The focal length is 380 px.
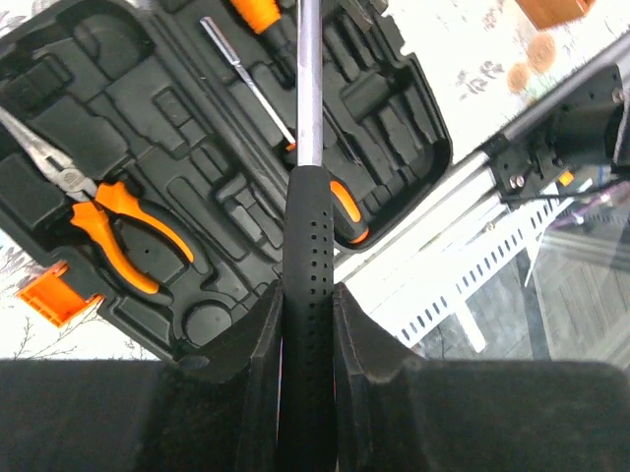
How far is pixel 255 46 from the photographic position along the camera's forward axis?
0.272 metres

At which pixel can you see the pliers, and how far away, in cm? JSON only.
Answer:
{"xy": [109, 235], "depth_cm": 25.5}

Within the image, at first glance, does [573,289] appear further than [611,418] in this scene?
Yes

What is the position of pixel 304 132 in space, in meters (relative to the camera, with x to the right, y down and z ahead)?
(-0.005, -0.038, 0.135)

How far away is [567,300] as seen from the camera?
1.608ft

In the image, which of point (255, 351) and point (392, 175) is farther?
point (392, 175)

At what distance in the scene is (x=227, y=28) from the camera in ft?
0.861

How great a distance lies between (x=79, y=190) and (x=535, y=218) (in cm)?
45.0

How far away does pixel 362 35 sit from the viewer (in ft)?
0.960

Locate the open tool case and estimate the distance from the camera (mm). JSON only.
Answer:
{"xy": [226, 211], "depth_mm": 280}

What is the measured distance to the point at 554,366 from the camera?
3.4 centimetres

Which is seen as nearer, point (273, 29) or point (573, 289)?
point (273, 29)

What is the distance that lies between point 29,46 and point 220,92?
0.357ft

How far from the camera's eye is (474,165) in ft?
1.278

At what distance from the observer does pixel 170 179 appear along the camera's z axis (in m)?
0.277

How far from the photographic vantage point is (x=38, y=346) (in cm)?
27.3

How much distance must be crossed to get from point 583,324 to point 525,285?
140mm

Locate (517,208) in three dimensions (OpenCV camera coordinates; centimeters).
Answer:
(22.2, -3.6, 42.3)

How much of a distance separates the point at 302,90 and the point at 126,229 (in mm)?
182

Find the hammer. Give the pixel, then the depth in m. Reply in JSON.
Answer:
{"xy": [307, 246], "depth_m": 0.124}
